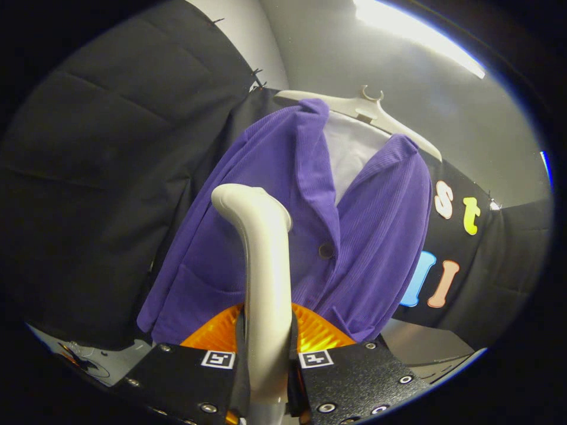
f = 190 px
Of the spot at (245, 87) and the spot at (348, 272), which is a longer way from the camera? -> It would be the spot at (245, 87).
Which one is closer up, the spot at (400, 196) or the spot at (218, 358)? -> The spot at (218, 358) is nearer.
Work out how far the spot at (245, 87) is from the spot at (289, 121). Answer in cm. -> Straight line: 105.6 cm.
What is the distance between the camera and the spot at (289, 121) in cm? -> Roughly 26.1 cm from the viewpoint.
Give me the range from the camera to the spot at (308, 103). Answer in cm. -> I'd estimate 28.0 cm.
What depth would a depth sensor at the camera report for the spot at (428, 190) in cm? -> 27.2 cm from the camera.
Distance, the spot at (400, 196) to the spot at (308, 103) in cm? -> Estimated: 22.7 cm.
